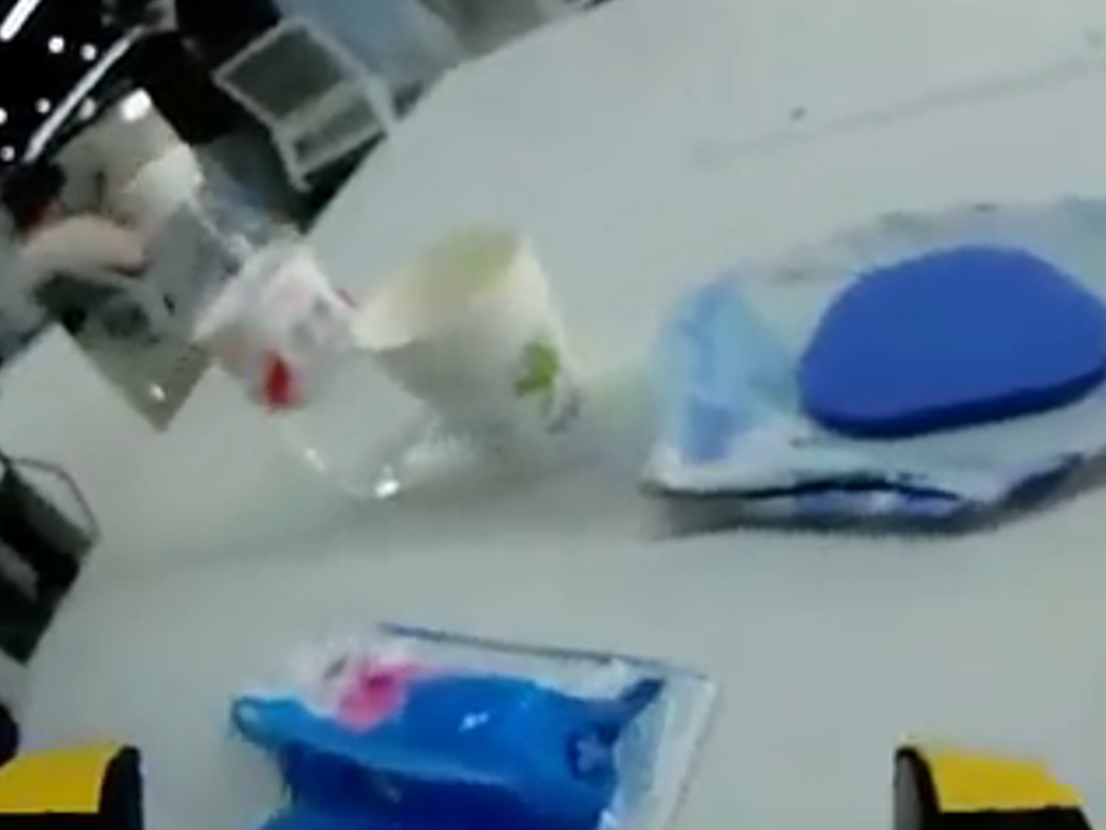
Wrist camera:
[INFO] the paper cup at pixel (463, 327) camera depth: 242 mm
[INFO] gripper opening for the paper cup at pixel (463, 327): 61 mm
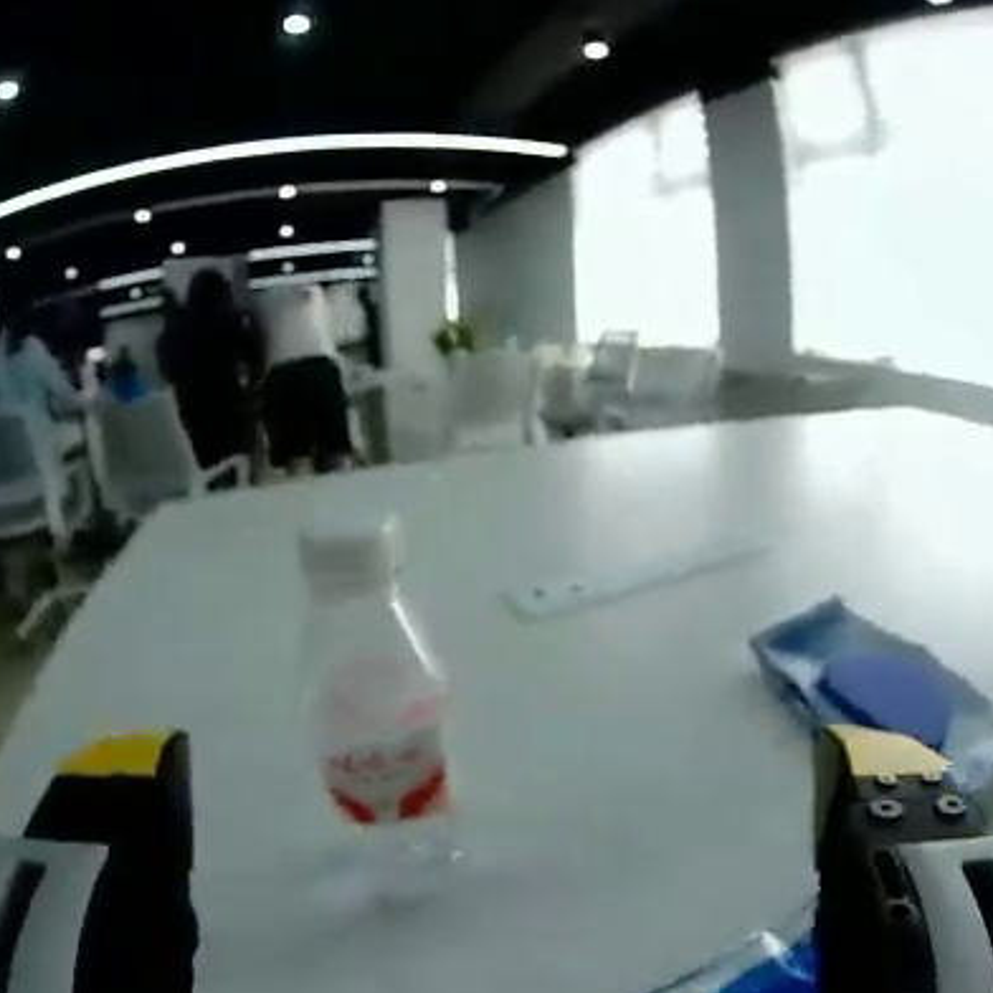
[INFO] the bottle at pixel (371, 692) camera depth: 164 mm
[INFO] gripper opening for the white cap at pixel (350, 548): 31 mm
